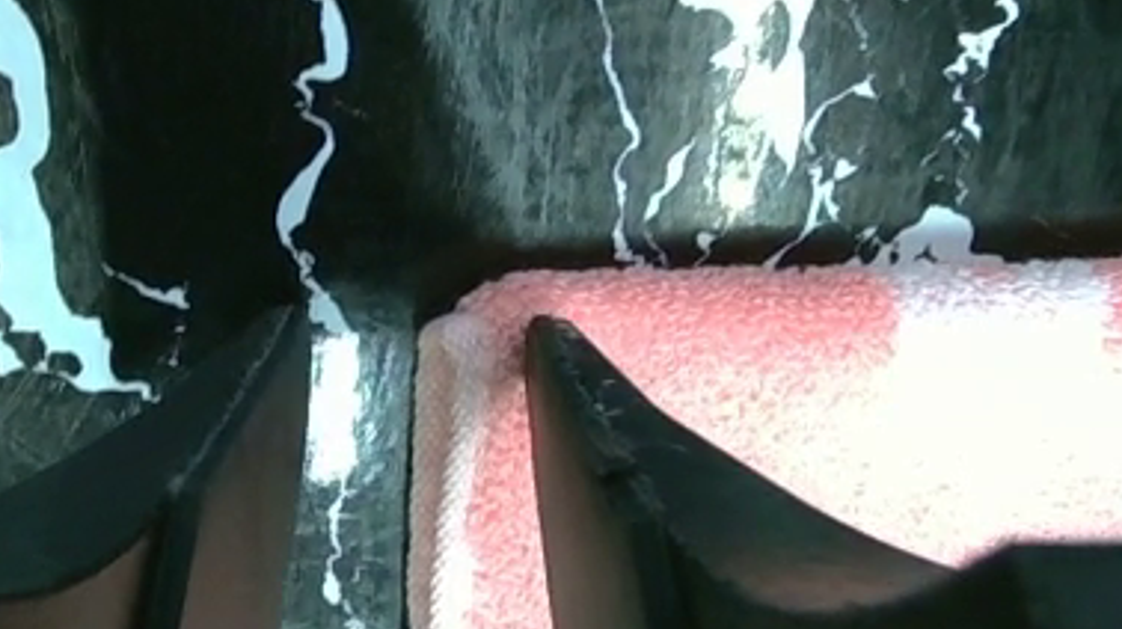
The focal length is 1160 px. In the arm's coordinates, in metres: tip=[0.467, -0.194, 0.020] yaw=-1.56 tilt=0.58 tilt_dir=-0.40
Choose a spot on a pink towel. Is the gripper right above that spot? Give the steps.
Pink towel: pixel (963, 410)
Going straight down, the gripper lands at: (400, 326)
Gap right in the picture ≈ 0.086 m
Gap up in the picture ≈ -0.019 m
Picture right, in the arm's axes = (cos(yaw), sin(yaw)) = (cos(-1.56), sin(-1.56)) = (0.011, -1.000)
Picture up, in the arm's axes = (-sin(yaw), cos(yaw)) = (1.000, 0.011)
Move = gap right × picture right + gap up × picture up = 0.086 × (0.011, -1.000) + (-0.019) × (1.000, 0.011) = (-0.018, -0.086) m
Target = tip + move = (0.467, -0.194) + (-0.018, -0.086) = (0.449, -0.280) m
Length of the move = √((-0.018)² + (-0.086)²) = 0.088 m
Lined up (within 0.02 m)? 0.088 ≥ 0.02, so no
